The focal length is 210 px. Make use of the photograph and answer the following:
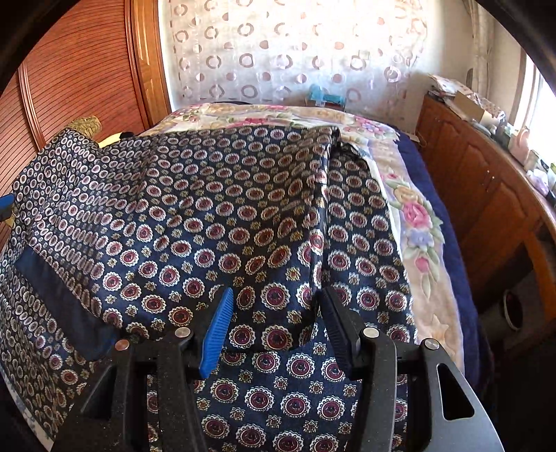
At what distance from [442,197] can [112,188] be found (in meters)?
1.68

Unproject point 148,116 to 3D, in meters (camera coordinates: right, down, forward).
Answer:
(-0.817, -0.780, 1.042)

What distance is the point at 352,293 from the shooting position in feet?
0.49

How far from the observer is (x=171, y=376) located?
52 millimetres

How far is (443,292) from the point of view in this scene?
1.394ft

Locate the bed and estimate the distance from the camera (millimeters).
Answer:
(410, 205), 620 millimeters

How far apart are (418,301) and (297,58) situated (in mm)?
1907

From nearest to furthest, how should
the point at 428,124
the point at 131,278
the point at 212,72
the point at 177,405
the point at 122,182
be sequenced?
the point at 177,405 < the point at 131,278 < the point at 122,182 < the point at 428,124 < the point at 212,72

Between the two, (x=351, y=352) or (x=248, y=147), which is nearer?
(x=351, y=352)

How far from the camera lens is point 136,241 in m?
0.18

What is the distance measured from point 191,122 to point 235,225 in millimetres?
1146

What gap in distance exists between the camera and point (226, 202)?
0.21m

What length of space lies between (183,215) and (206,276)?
0.07m

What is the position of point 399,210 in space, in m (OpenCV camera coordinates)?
(0.393, -0.091, 0.607)

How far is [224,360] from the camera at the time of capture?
125mm

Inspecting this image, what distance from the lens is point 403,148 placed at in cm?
92.9

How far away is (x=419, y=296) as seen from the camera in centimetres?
42.6

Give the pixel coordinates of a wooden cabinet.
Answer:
[487,195]

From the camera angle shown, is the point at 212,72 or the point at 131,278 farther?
the point at 212,72
